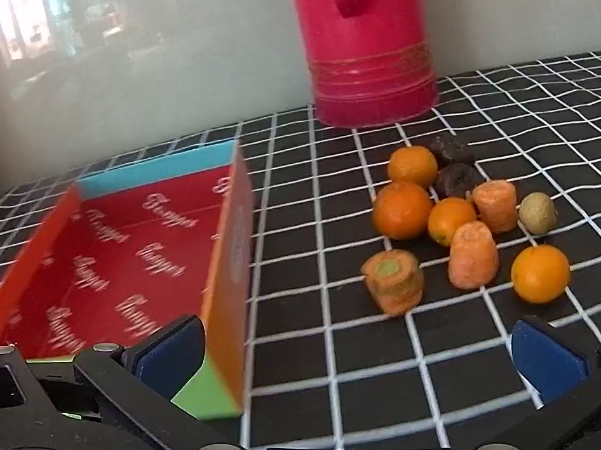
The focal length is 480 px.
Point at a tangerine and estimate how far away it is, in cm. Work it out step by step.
Position in the image: (449, 214)
Edges: (431, 236), (466, 200)
Span in pixels = √((466 - 431)² + (236 - 200)²) = 50 px
Physical span ≈ 3.2 cm
Distance from the camera = focal length × physical span / span in pixels = 480 × 3.2 / 50 = 30.7 cm
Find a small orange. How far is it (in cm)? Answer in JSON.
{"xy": [541, 271], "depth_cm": 23.4}
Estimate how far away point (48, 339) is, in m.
0.274
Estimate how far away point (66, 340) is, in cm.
27.4
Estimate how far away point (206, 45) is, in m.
0.572
